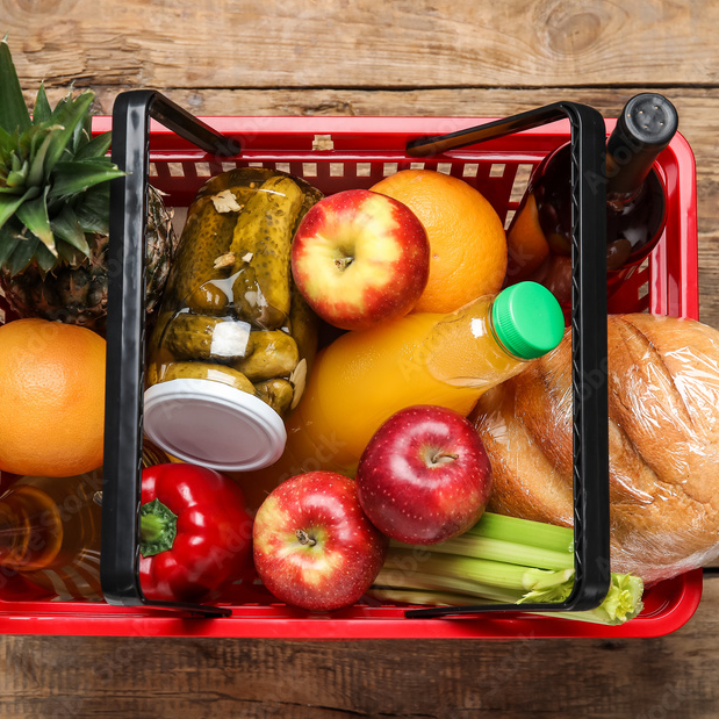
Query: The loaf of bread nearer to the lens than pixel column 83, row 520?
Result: Yes
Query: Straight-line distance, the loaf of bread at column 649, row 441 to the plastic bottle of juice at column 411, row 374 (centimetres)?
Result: About 13.2 cm.
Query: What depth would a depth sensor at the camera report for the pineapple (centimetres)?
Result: That's 48.5 cm.
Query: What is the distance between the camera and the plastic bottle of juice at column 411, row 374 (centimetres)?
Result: That's 54.1 cm.
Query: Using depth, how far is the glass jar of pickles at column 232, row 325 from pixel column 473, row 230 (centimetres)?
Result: Best guess: 14.6 cm.
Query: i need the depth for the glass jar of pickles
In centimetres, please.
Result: Looks like 53.5 cm.
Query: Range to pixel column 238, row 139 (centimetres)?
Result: Somewhere near 58.7 cm.
